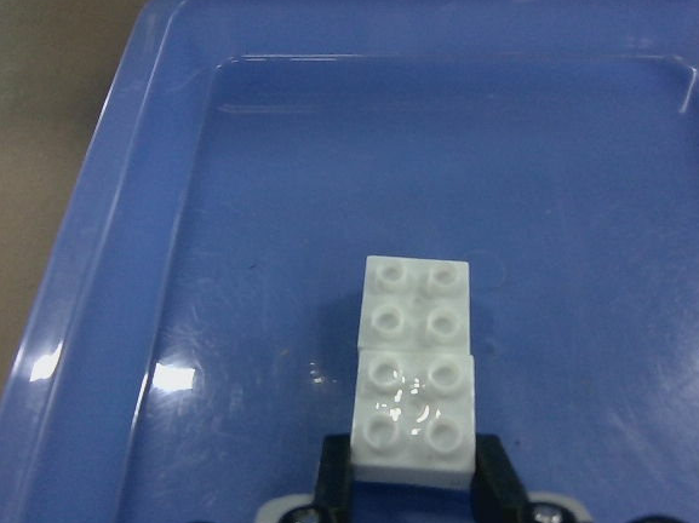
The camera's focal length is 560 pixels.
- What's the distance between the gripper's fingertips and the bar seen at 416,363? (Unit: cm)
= 3.3
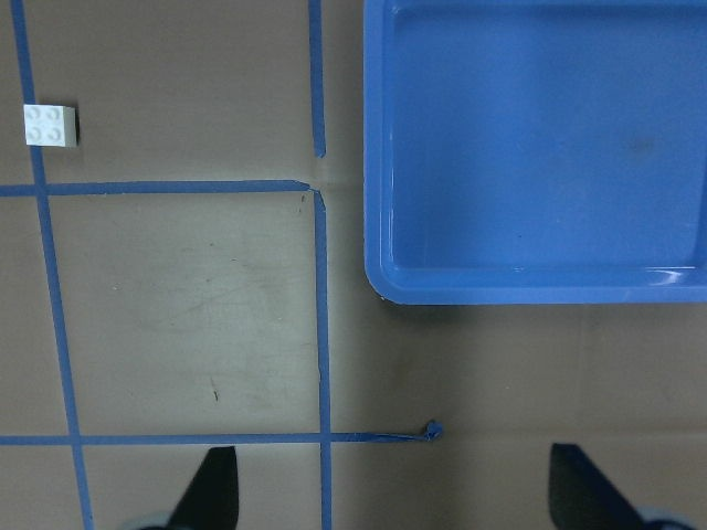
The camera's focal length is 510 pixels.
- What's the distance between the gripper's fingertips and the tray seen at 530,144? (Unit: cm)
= 34.2
